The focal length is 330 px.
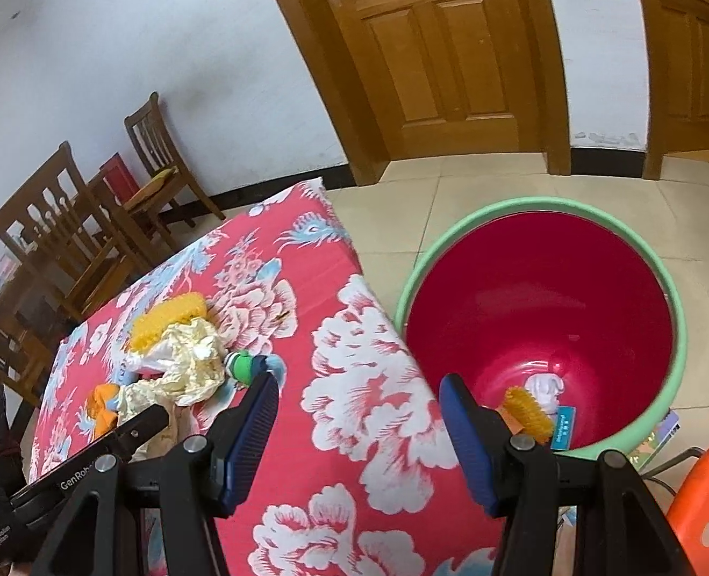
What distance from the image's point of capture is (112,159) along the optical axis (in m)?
1.714

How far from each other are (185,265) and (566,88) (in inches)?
50.34

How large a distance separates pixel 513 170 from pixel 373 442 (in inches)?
54.40

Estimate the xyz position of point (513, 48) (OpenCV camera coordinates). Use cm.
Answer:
(63.4, -97.5, 95.6)

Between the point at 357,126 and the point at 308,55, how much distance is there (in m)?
0.400

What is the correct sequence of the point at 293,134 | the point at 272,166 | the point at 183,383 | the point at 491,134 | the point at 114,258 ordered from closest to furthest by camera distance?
the point at 183,383
the point at 114,258
the point at 491,134
the point at 293,134
the point at 272,166

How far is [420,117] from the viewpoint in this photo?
1.374 m

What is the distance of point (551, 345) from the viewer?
0.375 m

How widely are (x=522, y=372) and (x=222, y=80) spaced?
1.684 metres

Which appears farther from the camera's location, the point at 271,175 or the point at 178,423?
the point at 271,175

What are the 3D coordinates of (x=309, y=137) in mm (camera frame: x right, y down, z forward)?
(-215, -713, 1440)

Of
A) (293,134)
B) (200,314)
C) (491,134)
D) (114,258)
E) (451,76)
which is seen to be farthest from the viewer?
(293,134)

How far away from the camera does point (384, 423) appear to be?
0.179m

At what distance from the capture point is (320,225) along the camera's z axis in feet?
1.152

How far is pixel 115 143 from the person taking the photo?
5.789ft

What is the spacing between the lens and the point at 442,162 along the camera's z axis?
4.738 feet

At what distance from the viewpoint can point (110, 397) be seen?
25.5 centimetres

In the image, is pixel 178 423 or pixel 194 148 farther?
pixel 194 148

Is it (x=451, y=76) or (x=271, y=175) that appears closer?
(x=451, y=76)

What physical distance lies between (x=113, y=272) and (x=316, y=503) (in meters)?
1.280

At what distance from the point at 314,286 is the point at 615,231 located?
277 mm

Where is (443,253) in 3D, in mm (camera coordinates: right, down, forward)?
(83, -33, 302)

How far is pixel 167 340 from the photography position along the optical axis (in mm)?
250
